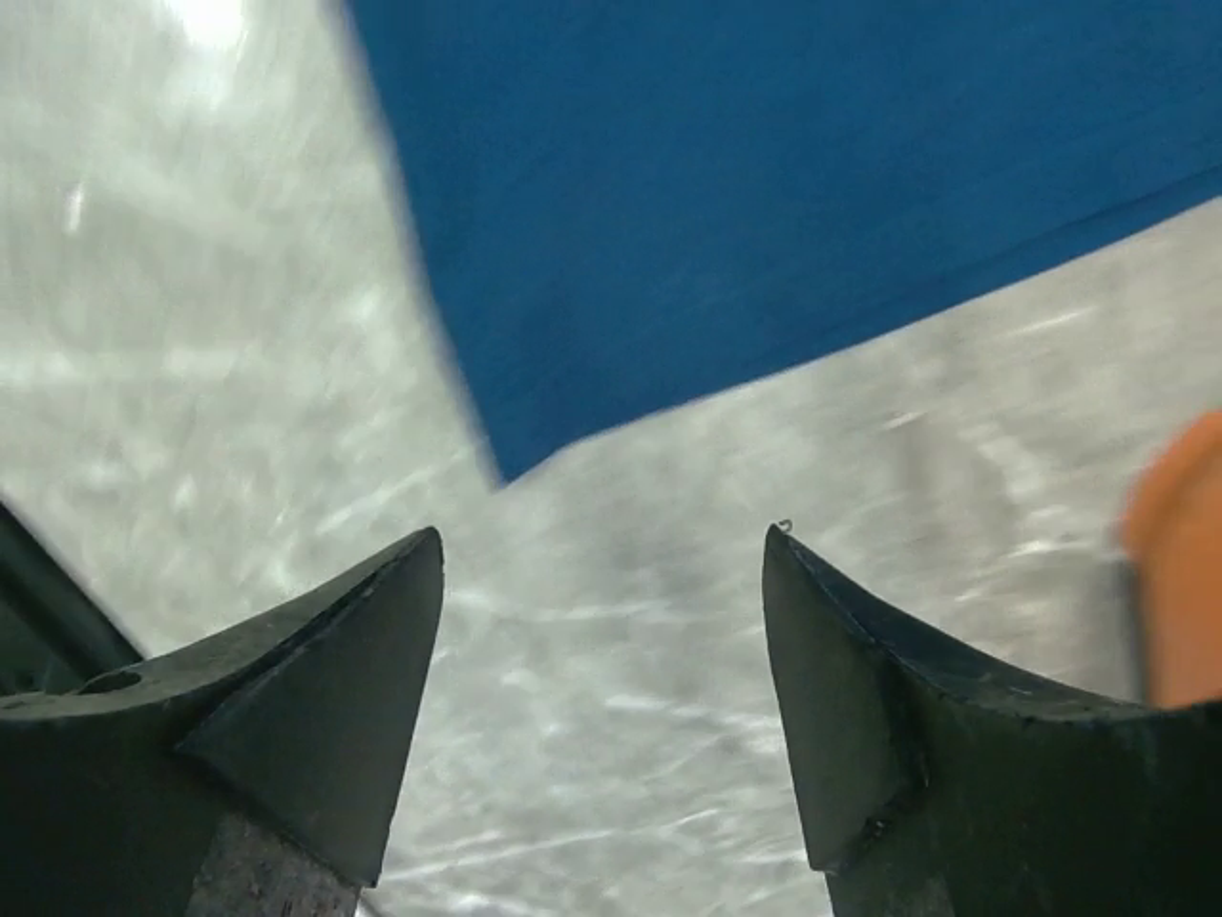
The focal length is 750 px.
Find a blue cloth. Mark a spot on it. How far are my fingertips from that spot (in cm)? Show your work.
Where the fingertips would meet: pixel (599, 548), depth ≈ 14.9 cm
Blue cloth: pixel (680, 199), depth ≈ 22.3 cm
Forward = object depth - fingertip depth = 22.3 - 14.9 = 7.4 cm
Right of the fingertips ≈ 2.1 cm
Down from the fingertips ≈ -9.4 cm
Distance = √(forward² + right² + down²) = √(7.4² + 2.1² + (-9.4)²) = 12.1 cm
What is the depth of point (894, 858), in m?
0.07
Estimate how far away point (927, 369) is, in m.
0.26
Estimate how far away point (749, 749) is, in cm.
32.6
